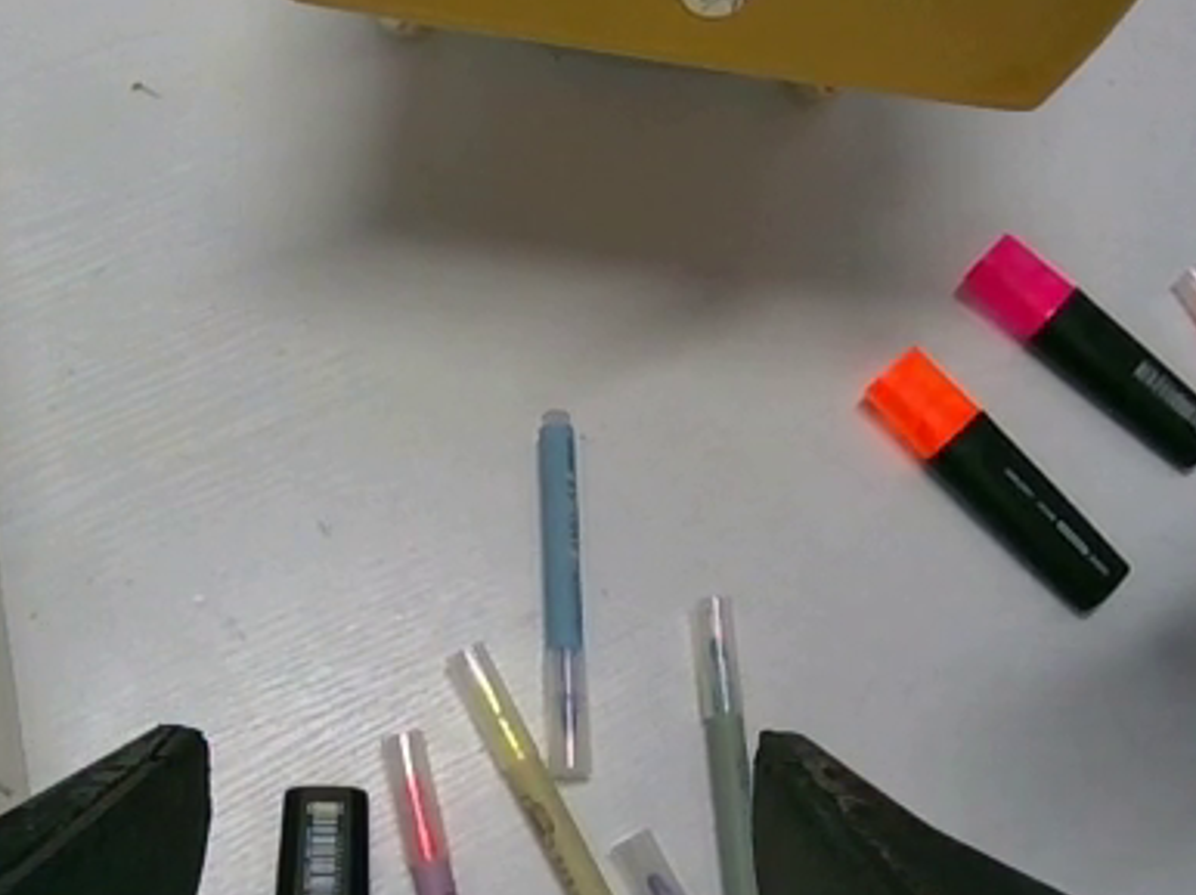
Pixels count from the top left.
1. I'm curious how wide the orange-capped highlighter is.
approx. 26 millimetres
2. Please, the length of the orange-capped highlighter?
approx. 103 millimetres
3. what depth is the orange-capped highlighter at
approx. 406 millimetres
